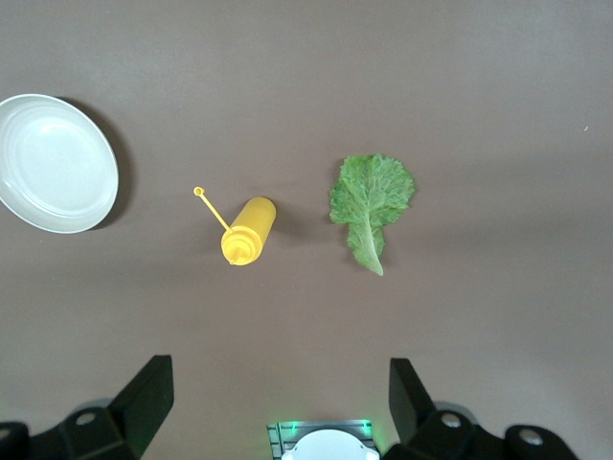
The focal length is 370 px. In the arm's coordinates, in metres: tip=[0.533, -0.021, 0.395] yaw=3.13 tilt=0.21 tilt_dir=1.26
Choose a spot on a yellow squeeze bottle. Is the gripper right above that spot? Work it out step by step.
Yellow squeeze bottle: pixel (243, 240)
Spot straight below the gripper: (315, 188)
Gap right in the image ≈ -0.074 m
Gap up in the image ≈ -0.028 m
Image right, in the arm's axes = (cos(yaw), sin(yaw)) = (cos(3.13), sin(3.13)) = (-1.000, 0.012)
Image up, in the arm's axes = (-sin(yaw), cos(yaw)) = (-0.012, -1.000)
Move = gap right × image right + gap up × image up = -0.074 × (-1.000, 0.012) + (-0.028) × (-0.012, -1.000) = (0.074, 0.027) m
Target = tip + move = (0.533, -0.021) + (0.074, 0.027) = (0.607, 0.006) m
Length of the move = √(0.074² + 0.027²) = 0.079 m
Lined up (within 0.02 m)? 0.079 ≥ 0.02, so no
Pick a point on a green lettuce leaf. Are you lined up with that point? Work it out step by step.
Green lettuce leaf: pixel (371, 194)
Spot straight below the gripper: (315, 188)
Gap right in the image ≈ 0.079 m
Gap up in the image ≈ -0.003 m
Image right, in the arm's axes = (cos(yaw), sin(yaw)) = (cos(3.13), sin(3.13)) = (-1.000, 0.012)
Image up, in the arm's axes = (-sin(yaw), cos(yaw)) = (-0.012, -1.000)
Move = gap right × image right + gap up × image up = 0.079 × (-1.000, 0.012) + (-0.003) × (-0.012, -1.000) = (-0.079, 0.004) m
Target = tip + move = (0.533, -0.021) + (-0.079, 0.004) = (0.454, -0.017) m
Length of the move = √((-0.079)² + 0.004²) = 0.079 m
Lined up (within 0.02 m)? 0.079 ≥ 0.02, so no
